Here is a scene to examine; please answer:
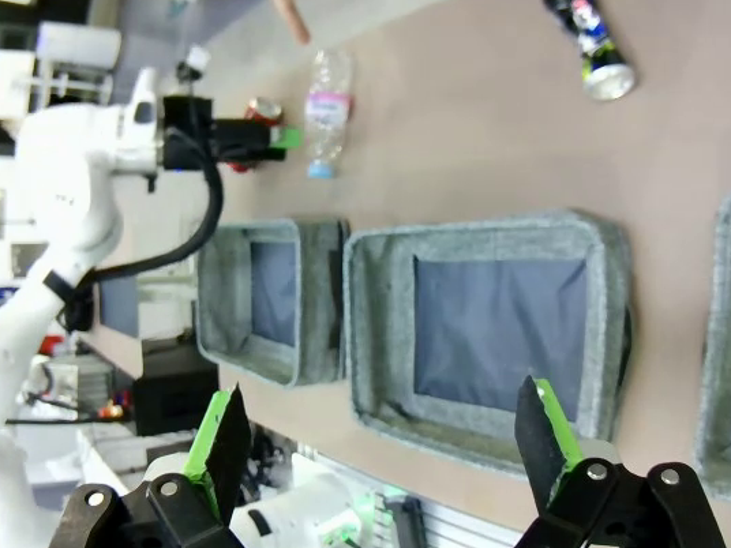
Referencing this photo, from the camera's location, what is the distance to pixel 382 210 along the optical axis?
61.7cm

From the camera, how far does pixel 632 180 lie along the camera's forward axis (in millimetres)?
395

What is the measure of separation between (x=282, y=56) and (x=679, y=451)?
2.48m

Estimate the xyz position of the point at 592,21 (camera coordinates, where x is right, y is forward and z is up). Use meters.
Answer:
(0.198, 0.362, 0.215)

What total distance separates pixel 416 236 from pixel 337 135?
209mm

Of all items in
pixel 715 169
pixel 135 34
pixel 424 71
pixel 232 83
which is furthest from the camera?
pixel 135 34

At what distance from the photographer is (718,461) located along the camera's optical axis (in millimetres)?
302

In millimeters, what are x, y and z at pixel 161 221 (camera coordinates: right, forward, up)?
(-1474, 3413, 379)

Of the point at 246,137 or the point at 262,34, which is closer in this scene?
the point at 246,137

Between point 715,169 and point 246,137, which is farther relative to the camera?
point 246,137

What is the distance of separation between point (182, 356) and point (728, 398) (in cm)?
212.3

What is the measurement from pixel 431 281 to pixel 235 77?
258.7 centimetres

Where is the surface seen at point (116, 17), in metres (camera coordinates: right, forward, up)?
(-2.846, 4.753, 2.981)

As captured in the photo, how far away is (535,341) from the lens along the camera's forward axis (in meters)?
0.47

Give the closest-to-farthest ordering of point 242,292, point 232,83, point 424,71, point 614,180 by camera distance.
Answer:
point 614,180 < point 424,71 < point 242,292 < point 232,83

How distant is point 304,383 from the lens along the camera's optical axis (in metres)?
0.62

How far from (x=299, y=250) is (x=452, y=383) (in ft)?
0.79

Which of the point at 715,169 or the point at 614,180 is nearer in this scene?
the point at 715,169

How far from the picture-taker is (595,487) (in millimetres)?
91

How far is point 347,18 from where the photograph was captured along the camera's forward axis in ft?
6.78

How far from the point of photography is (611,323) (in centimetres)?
36.0

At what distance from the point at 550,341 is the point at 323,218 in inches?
12.85

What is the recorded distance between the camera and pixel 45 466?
229.4 cm
